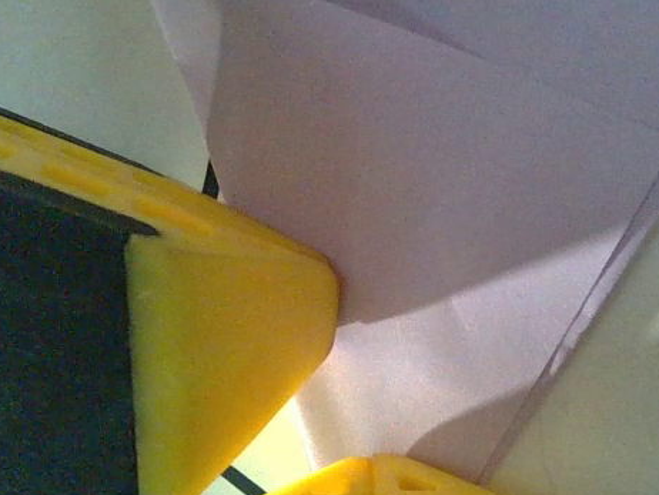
Query: Is the distance from the camera to pixel <638, 447> greater than the distance to pixel <117, 136>?
Result: no
Query: Is the distance from the camera to pixel <87, 6> greater than the distance to pixel <400, 277>?
Result: yes
Query: If I'm looking through this camera, how far away is pixel <343, 167>? (in inches) Number only.
Result: 3.5
Query: What is the distance between pixel <400, 277> and pixel <638, 447>, measured point to point? (in inches) Number only.
Result: 1.6
Query: Please verify whether the lens is less than 4.6 inches from pixel <632, 485>.
Result: yes
Query: How far is pixel <432, 284> from where the picture was taken? (in inches) Number only.
Result: 3.2
